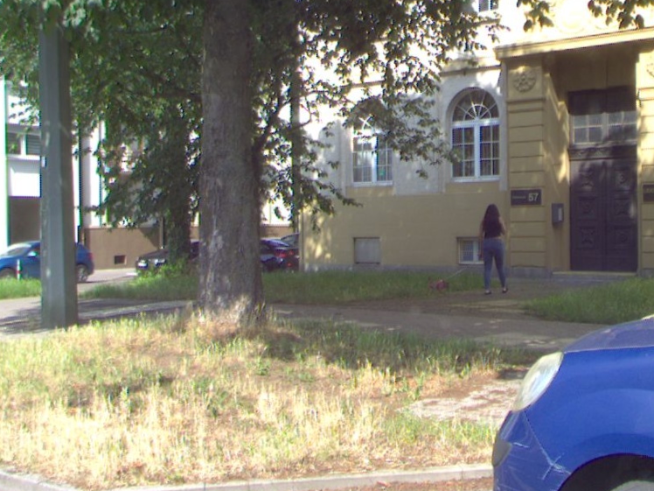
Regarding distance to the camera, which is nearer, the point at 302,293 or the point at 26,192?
the point at 302,293

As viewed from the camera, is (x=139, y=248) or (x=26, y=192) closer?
(x=26, y=192)

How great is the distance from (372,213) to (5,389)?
55.4ft

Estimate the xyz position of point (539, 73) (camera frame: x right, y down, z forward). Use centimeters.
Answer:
(510, -396, 2014)

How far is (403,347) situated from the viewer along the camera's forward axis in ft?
29.5

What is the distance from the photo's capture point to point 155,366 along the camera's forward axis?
8.53m

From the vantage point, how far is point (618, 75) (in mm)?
19632

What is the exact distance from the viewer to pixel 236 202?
392 inches

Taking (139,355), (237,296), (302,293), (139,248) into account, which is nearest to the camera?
(139,355)

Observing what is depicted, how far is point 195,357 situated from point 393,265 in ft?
48.7

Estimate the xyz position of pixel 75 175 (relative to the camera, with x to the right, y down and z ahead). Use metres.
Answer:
(-3.52, -0.96, 12.35)

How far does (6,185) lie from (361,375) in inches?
1164

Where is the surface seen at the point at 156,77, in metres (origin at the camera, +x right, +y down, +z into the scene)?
(-3.36, -3.21, 17.29)

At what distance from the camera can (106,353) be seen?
8922 mm

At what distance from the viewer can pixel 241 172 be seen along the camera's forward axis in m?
9.97

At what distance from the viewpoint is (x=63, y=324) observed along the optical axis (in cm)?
1218

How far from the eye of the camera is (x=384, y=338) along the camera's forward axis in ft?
31.3

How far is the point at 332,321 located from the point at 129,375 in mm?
4494

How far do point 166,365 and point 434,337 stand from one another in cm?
326

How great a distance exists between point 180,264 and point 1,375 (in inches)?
758

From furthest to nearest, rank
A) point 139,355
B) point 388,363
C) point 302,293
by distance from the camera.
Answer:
point 302,293, point 139,355, point 388,363

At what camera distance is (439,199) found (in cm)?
2235

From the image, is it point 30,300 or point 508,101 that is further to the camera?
point 508,101
